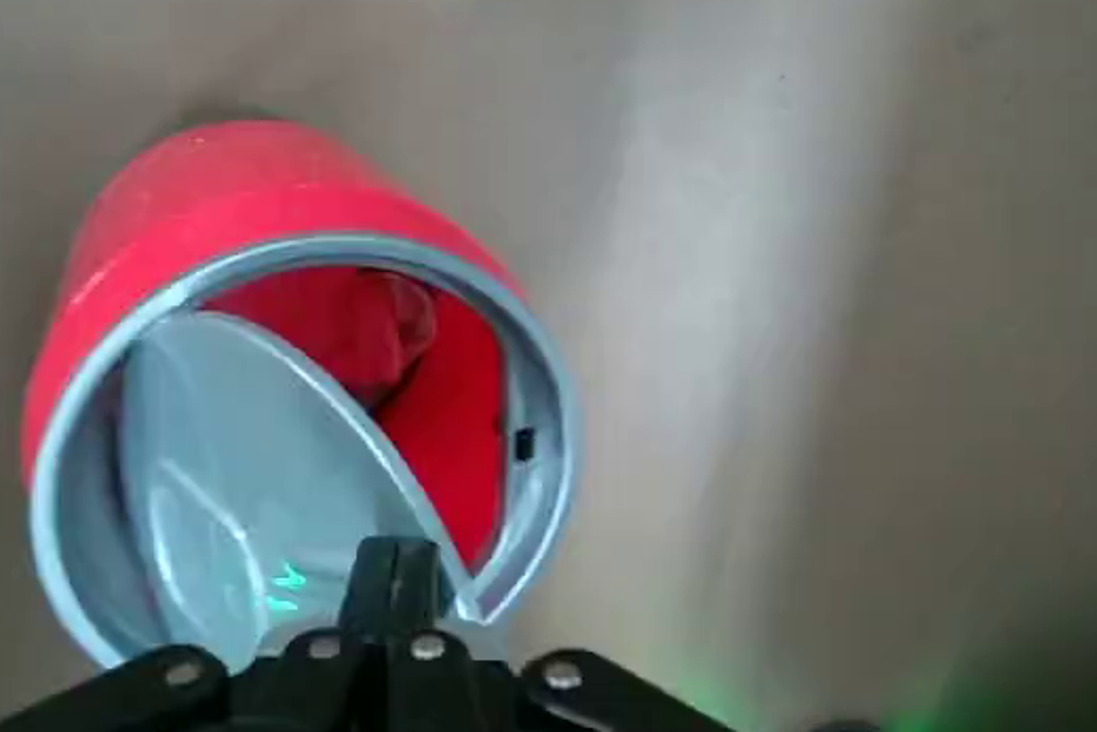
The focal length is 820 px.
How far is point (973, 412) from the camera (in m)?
0.655
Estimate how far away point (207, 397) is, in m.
0.204
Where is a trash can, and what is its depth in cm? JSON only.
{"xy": [287, 368], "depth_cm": 18.7}
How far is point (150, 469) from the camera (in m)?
0.217
